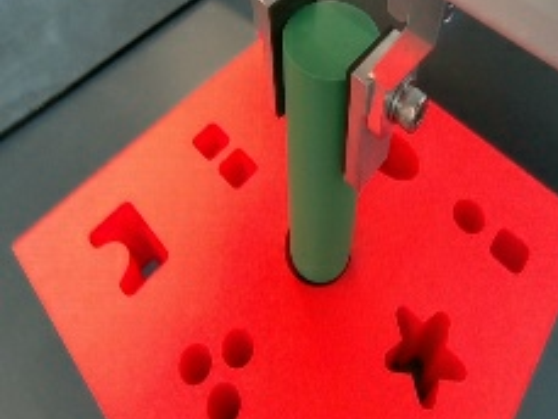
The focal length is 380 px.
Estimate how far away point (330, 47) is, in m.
0.123
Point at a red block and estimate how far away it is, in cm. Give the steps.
Position in the image: (230, 383)
Endpoints: (58, 207), (519, 404)
Size in pixels = √((519 - 58)² + (404 - 207)²) = 501 px
True size ≈ 24.9 cm
Depth = focal length · true size / size in pixels = 380 · 24.9 / 501 = 18.9 cm
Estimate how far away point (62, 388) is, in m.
0.217
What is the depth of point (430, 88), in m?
0.318
